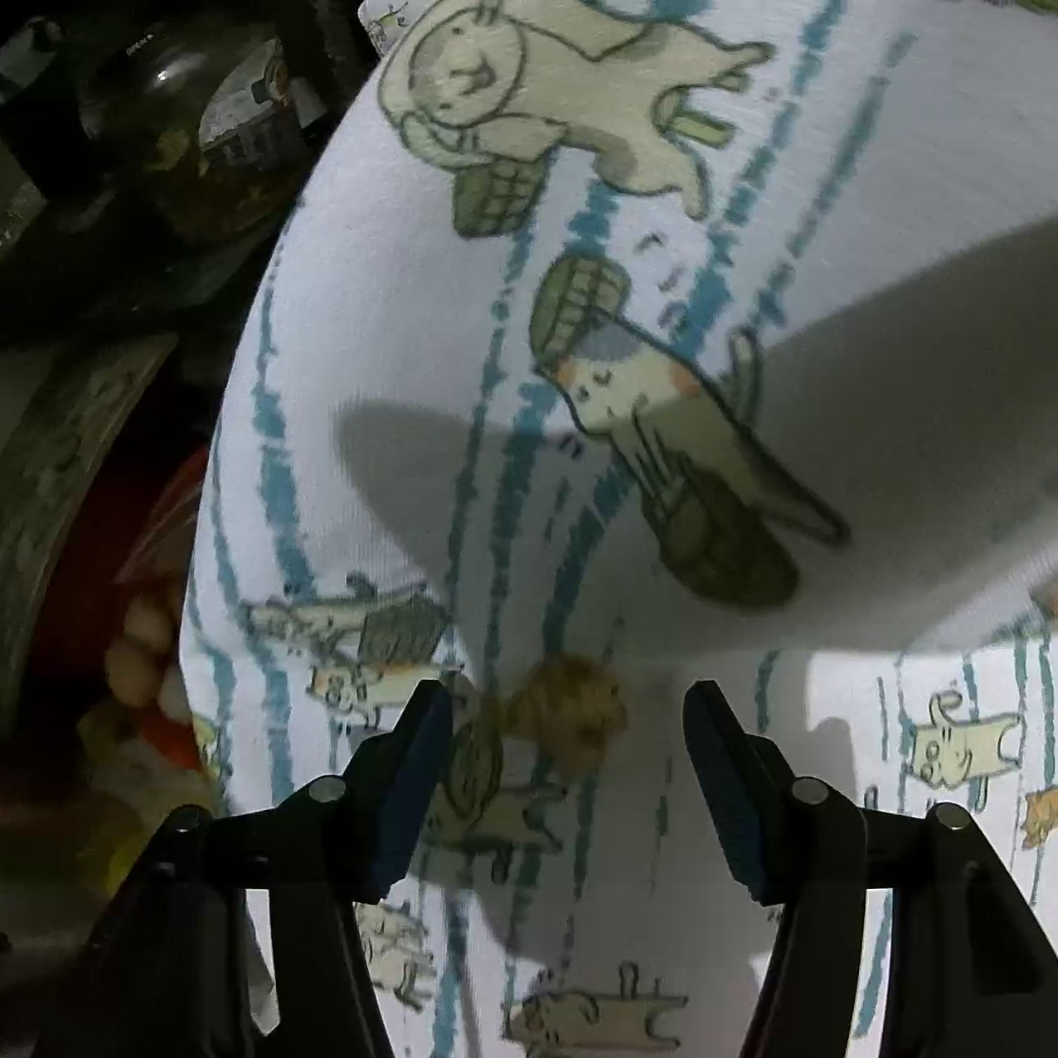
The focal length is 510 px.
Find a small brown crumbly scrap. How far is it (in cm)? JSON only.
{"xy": [575, 706], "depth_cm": 13.0}
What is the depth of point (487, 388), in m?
0.072
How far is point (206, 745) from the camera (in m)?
0.113
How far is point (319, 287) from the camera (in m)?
0.052
